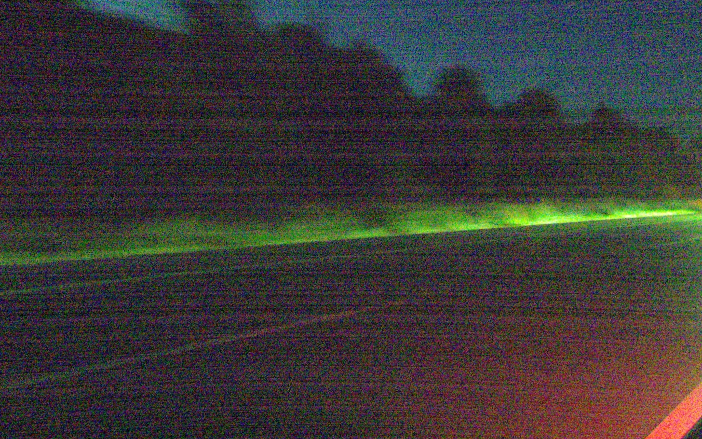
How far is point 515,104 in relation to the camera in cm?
4801

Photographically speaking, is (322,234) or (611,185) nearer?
(322,234)

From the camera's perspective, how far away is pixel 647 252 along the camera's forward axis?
13.0 m

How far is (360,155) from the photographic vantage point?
25467mm

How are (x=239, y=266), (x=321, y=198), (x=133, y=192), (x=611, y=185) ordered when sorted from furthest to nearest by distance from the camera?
(x=611, y=185), (x=321, y=198), (x=133, y=192), (x=239, y=266)

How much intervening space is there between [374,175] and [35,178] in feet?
45.5

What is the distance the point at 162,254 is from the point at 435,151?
74.3 feet

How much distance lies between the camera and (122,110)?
14743 mm

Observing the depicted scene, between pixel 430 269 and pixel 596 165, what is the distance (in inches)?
1520

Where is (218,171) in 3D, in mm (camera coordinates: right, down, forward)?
(-4701, -1637, 16563)

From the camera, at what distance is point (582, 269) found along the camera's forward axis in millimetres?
9747

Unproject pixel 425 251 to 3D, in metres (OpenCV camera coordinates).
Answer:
(1.88, 0.76, 12.43)

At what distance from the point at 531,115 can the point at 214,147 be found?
3160cm

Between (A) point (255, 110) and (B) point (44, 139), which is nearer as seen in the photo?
(B) point (44, 139)

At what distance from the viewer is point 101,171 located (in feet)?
45.3

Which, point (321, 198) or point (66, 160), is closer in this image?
point (66, 160)

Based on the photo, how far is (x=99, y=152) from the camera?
1359cm

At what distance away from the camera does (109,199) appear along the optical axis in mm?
13636

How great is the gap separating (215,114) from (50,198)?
265 inches

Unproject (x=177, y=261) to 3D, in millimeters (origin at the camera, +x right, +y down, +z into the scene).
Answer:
(-3641, 848, 9875)

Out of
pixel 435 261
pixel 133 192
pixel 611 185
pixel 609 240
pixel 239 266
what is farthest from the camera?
pixel 611 185

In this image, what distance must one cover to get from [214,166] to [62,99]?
16.6ft

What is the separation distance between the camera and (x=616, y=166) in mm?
46773
